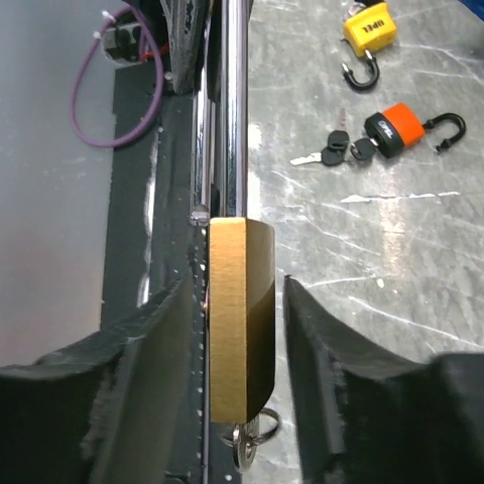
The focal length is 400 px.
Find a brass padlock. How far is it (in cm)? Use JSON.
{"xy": [241, 242], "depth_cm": 8.9}
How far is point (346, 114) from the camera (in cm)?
42.4
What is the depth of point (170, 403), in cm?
11.2
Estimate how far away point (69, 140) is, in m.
0.490
